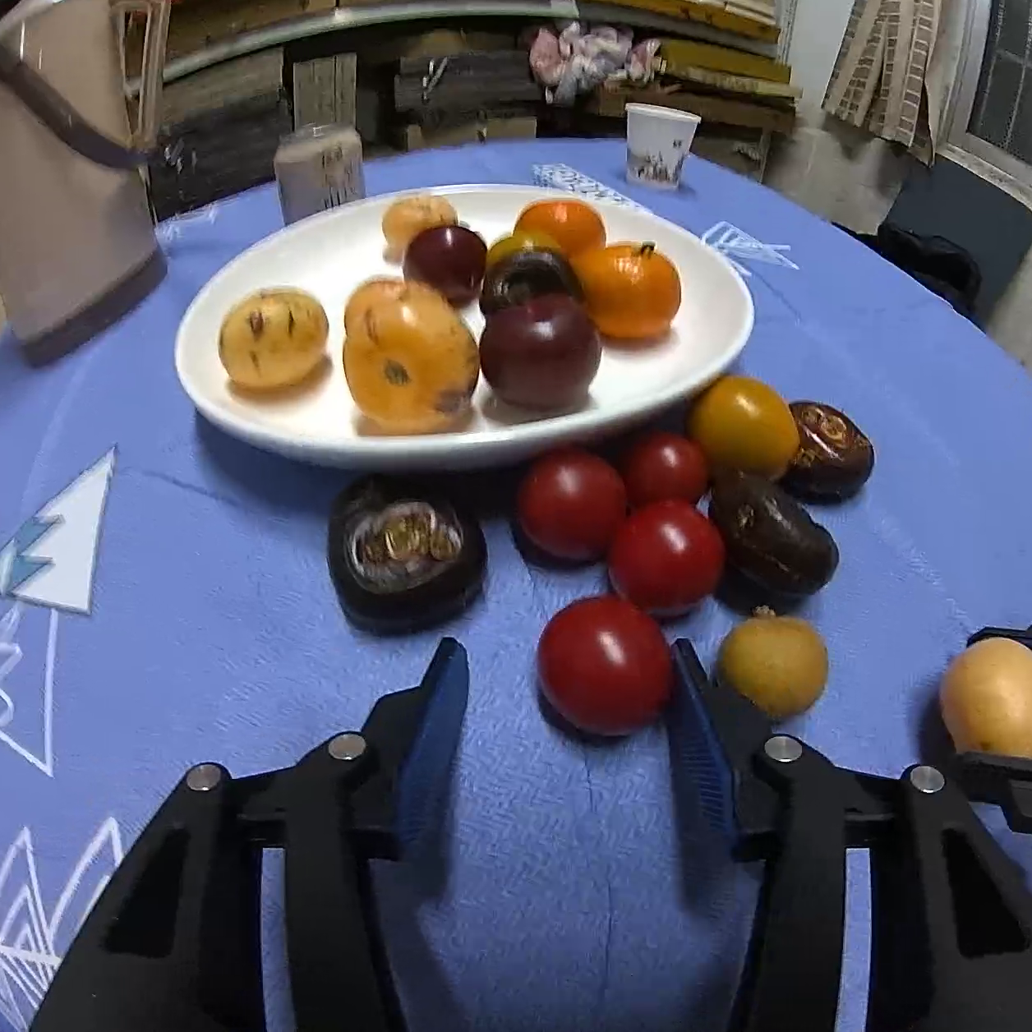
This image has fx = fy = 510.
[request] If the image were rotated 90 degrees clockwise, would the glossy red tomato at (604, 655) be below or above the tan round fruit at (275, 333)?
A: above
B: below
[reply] B
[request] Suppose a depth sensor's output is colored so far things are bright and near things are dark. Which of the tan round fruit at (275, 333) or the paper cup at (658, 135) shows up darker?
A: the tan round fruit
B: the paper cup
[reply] A
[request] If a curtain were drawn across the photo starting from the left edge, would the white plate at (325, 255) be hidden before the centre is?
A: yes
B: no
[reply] A
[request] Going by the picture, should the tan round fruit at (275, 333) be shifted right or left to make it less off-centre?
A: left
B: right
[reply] B
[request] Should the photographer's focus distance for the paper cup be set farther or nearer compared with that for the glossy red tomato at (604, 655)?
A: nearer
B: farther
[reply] B
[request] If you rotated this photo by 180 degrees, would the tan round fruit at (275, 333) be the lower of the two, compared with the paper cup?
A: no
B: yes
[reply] A
